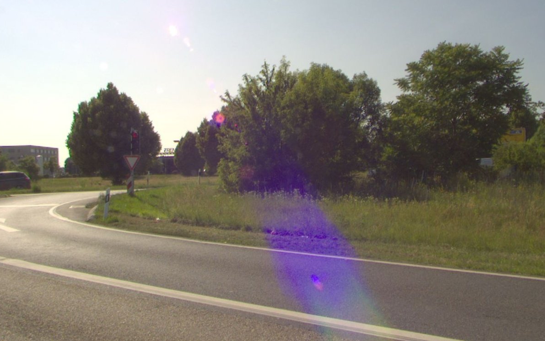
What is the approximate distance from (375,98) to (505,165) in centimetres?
1482

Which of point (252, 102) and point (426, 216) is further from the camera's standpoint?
point (252, 102)

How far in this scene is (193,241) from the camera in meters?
10.0

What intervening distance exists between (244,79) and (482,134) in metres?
15.9

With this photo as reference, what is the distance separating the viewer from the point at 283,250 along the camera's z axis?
29.3 ft

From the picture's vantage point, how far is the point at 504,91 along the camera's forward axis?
33.6m

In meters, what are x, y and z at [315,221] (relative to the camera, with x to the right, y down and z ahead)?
(1.19, 1.34, 12.40)

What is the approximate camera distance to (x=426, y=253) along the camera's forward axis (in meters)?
8.70

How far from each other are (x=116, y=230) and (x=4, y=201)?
12.2m

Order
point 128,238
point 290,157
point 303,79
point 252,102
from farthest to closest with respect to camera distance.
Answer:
point 303,79 → point 252,102 → point 290,157 → point 128,238

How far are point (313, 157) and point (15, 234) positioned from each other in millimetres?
15370

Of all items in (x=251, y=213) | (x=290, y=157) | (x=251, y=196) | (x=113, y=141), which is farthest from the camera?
(x=113, y=141)

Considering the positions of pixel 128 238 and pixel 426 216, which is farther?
pixel 426 216

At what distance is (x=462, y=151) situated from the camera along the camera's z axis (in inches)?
1124

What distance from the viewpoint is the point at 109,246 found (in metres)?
9.15

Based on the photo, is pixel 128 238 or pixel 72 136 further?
pixel 72 136

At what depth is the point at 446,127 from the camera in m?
29.5

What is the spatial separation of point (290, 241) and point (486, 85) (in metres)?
24.6

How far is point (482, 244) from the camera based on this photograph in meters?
9.40

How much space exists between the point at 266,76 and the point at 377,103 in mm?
8722

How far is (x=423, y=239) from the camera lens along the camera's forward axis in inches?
393

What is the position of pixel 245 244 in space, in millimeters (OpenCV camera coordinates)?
(-579, 1536, 9789)

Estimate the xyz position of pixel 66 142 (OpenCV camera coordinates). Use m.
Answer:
(-21.75, -2.83, 46.83)
